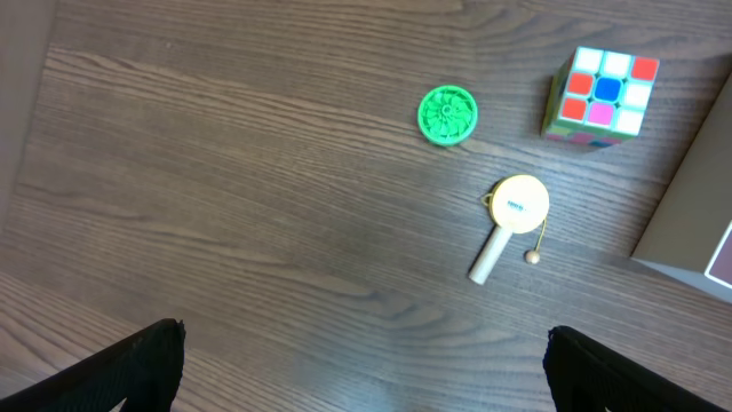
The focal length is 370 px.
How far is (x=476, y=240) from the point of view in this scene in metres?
0.338

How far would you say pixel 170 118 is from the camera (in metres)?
0.405

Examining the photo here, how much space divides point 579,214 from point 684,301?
10.7 cm

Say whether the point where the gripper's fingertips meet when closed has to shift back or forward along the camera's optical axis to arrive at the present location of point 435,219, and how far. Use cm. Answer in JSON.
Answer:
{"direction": "forward", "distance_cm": 25.0}

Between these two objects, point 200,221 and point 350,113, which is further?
point 200,221

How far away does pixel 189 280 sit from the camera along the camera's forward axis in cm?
39.7

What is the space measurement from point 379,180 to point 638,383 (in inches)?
11.78

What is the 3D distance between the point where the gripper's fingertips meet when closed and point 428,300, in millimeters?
262

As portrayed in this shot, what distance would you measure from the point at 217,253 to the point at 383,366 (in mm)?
205

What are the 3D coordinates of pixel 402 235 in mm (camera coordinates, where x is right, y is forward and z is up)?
(32, 351, -26)

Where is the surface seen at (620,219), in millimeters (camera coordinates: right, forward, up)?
(216, 314, -10)

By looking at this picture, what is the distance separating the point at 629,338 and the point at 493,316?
0.111 metres

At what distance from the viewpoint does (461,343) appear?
338mm

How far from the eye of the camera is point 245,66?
38.8 centimetres

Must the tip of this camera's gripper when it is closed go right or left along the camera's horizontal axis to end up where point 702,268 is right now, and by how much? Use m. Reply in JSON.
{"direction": "right", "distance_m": 0.208}

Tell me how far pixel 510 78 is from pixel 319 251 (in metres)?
0.240

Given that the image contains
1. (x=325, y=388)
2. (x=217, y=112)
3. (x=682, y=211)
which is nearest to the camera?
(x=682, y=211)

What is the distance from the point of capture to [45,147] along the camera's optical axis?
0.441 metres

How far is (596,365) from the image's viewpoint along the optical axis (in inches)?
2.96

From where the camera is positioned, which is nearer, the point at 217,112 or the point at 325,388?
the point at 325,388

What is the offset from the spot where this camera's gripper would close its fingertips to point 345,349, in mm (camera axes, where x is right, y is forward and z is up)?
(-20, 265, -104)

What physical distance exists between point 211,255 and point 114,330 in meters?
0.150

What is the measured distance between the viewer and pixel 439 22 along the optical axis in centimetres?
34.9

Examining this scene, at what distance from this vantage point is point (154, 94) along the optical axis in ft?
1.345

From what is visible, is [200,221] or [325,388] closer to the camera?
[325,388]

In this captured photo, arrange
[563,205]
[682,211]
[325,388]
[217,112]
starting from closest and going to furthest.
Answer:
[682,211], [563,205], [325,388], [217,112]

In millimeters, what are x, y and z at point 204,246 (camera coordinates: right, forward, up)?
(-174, 393, -42)
